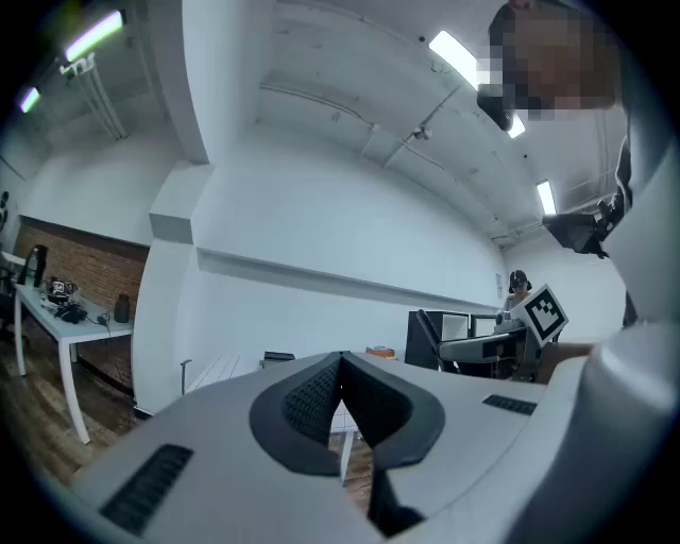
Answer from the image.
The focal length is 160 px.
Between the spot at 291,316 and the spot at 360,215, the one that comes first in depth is the spot at 291,316.
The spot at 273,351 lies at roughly 1.17 metres from the camera.
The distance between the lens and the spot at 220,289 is 1.10 metres.
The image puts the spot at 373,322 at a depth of 1.55 metres.
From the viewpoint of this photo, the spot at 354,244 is 1.45 metres away.
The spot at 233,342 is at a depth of 1.07 metres.
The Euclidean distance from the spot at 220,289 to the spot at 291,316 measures 0.62 metres.
